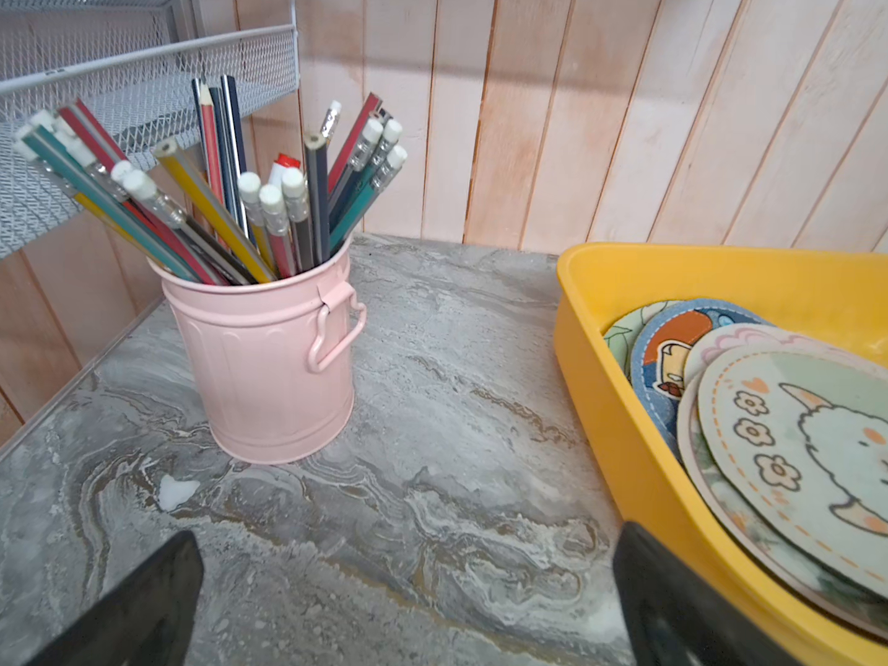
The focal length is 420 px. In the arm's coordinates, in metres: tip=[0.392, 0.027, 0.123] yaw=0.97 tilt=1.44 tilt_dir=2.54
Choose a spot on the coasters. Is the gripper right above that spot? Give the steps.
Coasters: at (854, 461)
Going straight down, the gripper lands: below the picture
Offset right in the picture ≈ 0.241 m
Offset up in the picture ≈ 0.089 m
Picture right, in the arm's axes = (cos(yaw), sin(yaw)) = (cos(0.97), sin(0.97)) = (0.565, 0.825)
Picture up, in the arm's axes = (-sin(yaw), cos(yaw)) = (-0.825, 0.565)
Move = offset right * picture right + offset up * picture up = 0.241 * (0.565, 0.825) + 0.089 * (-0.825, 0.565) = (0.063, 0.249) m
Target = tip + move = (0.392, 0.027) + (0.063, 0.249) = (0.455, 0.276) m
Length of the move = sqrt(0.063^2 + 0.249^2) = 0.257 m
Lined up (within 0.02 m)? 0.257 >= 0.02, so no
